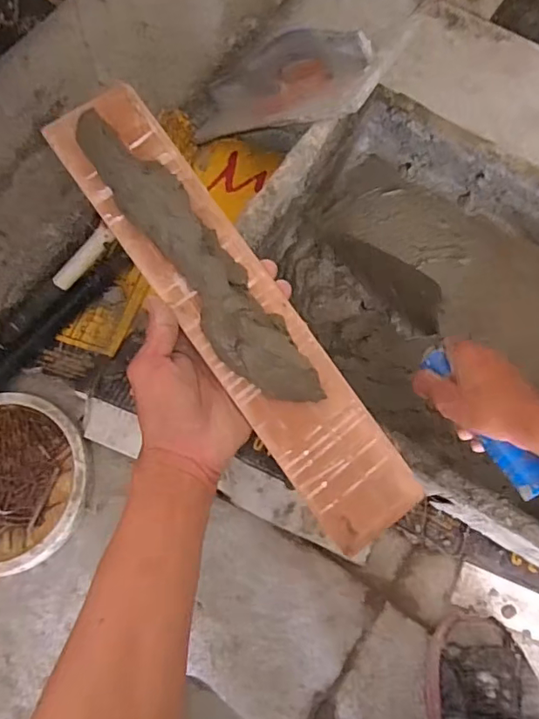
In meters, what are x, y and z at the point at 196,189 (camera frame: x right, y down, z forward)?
(-0.057, -0.134, 0.414)

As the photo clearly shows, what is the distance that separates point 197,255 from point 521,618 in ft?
1.669

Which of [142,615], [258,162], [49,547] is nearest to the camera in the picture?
[142,615]

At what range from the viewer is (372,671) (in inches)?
21.58

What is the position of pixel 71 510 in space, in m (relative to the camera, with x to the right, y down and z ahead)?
(-0.219, 0.168, 0.582)

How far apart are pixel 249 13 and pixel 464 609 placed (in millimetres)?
804

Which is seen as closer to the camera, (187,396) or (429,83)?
(187,396)

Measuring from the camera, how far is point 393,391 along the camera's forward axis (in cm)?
60.3

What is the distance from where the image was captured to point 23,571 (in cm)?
57.9

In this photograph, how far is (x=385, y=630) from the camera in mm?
559

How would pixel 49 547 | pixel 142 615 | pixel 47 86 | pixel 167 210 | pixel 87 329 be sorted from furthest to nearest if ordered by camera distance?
pixel 87 329
pixel 49 547
pixel 47 86
pixel 167 210
pixel 142 615

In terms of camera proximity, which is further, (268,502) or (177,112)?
(177,112)

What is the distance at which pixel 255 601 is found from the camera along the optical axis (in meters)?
0.556

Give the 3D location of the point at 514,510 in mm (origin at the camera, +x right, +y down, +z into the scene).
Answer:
(229, 142, 491)

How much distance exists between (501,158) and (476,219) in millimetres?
82

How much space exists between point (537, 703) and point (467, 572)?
0.413ft

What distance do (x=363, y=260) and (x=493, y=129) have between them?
0.356 meters

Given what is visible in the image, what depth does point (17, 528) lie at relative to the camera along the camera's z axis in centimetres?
58.6

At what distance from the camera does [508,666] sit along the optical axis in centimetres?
51.6

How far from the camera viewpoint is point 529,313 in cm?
63.2

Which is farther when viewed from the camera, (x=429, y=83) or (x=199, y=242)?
(x=429, y=83)

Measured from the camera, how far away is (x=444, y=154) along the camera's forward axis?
631 millimetres

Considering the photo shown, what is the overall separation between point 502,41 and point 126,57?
1.941 feet
